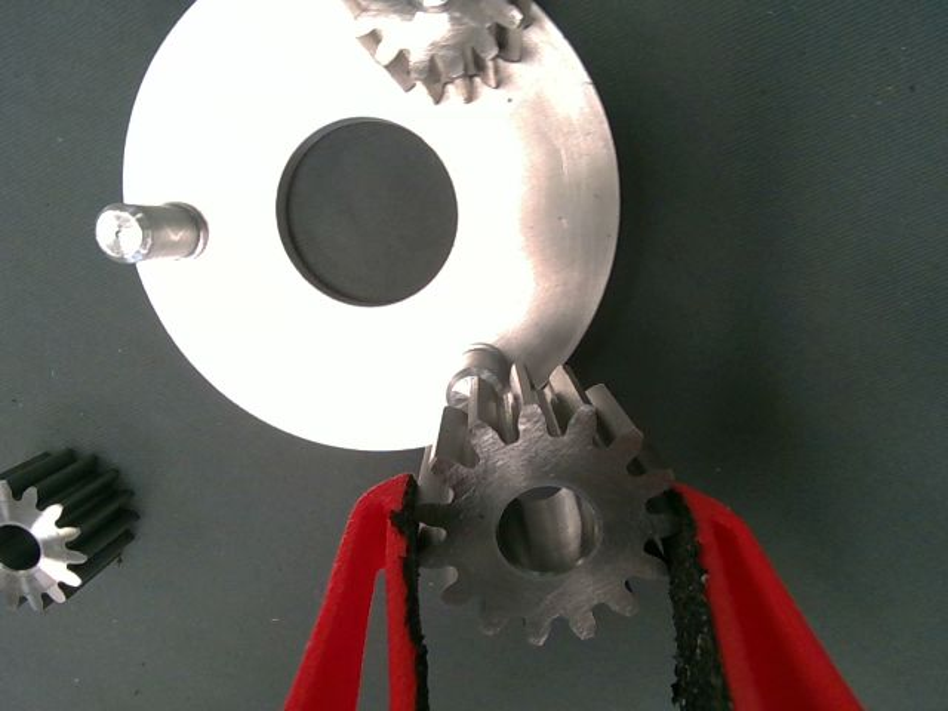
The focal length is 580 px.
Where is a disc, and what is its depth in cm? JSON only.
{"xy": [248, 77], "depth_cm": 15.0}
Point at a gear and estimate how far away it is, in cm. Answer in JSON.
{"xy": [433, 43], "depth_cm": 12.0}
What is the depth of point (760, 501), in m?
0.17
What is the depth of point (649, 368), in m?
0.17
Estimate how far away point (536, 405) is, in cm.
8.8
